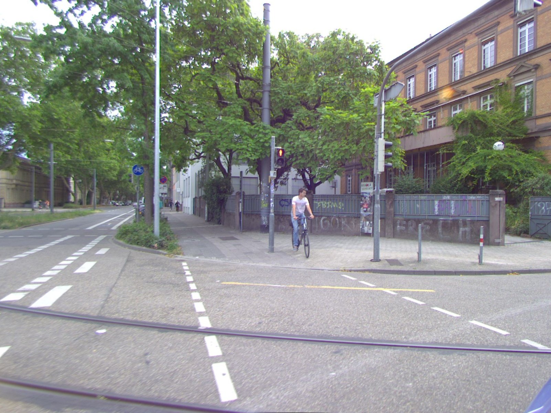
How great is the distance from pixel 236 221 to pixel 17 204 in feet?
277

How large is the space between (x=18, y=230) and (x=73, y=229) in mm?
2505

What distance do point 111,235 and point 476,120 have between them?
74.7 ft

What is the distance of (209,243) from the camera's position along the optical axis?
41.6ft

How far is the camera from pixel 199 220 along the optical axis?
1070 inches

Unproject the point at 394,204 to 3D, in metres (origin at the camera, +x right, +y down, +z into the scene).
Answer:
(4.82, -0.07, 13.54)

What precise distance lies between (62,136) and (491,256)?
46922mm

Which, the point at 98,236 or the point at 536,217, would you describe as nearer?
the point at 536,217

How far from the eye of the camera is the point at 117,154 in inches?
566

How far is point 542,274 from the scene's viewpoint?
25.7ft

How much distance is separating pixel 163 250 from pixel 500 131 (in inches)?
866

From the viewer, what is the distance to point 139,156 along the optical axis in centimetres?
1478

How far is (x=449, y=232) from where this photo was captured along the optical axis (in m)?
12.6

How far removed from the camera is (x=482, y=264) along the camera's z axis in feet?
28.3

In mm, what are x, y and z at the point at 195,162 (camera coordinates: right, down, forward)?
(-7137, -3831, 31157)

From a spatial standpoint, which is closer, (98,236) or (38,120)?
(98,236)

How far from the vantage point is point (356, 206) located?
14373 millimetres

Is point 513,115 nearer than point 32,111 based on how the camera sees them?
Yes

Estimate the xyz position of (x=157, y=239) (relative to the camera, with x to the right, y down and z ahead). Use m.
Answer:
(-3.79, 1.03, 11.27)

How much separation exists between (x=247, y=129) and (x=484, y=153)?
14.2 meters

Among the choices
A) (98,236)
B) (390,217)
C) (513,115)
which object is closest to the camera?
(390,217)

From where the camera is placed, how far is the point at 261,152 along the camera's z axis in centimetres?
1461

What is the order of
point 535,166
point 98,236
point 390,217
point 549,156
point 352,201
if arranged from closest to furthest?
1. point 390,217
2. point 352,201
3. point 98,236
4. point 535,166
5. point 549,156
